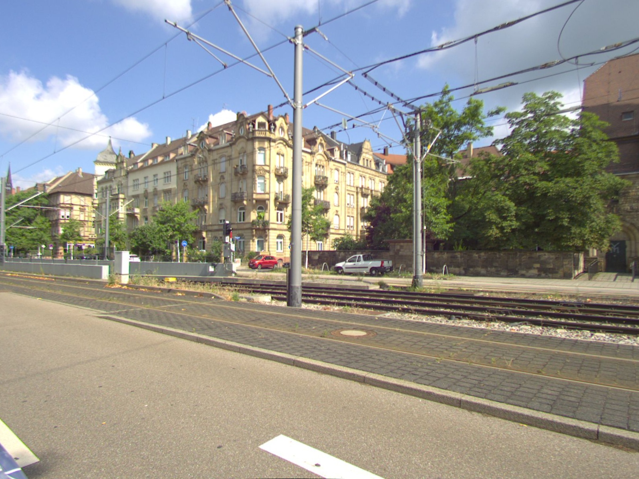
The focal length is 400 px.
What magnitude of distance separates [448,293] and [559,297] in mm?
3630

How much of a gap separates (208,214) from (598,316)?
52344mm

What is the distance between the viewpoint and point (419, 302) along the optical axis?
13.5 metres

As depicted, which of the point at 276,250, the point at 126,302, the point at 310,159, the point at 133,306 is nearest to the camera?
the point at 133,306

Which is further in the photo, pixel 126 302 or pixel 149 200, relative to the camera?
pixel 149 200

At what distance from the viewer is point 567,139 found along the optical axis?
2639 centimetres

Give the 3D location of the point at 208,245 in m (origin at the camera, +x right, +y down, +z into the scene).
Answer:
(-15.96, 0.78, 56.24)

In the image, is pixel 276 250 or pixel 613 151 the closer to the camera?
pixel 613 151

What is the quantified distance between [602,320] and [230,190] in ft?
161

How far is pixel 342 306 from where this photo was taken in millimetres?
11997

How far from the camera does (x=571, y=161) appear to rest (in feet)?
84.6

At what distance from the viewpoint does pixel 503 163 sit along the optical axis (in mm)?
27011

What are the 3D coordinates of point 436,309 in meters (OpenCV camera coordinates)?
(3.29, 1.93, 11.52)

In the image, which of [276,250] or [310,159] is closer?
[276,250]

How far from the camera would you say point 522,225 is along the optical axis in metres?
26.3

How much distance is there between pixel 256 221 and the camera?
5121 centimetres

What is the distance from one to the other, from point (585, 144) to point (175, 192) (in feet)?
176

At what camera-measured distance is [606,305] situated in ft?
39.0

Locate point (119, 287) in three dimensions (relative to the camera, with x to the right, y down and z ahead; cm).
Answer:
(-809, 190, 1567)

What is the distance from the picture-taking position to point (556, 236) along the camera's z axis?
2557 cm

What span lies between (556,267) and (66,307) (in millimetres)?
26332

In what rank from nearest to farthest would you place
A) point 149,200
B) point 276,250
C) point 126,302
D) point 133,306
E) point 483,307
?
point 133,306
point 126,302
point 483,307
point 276,250
point 149,200

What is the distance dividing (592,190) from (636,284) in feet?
18.2
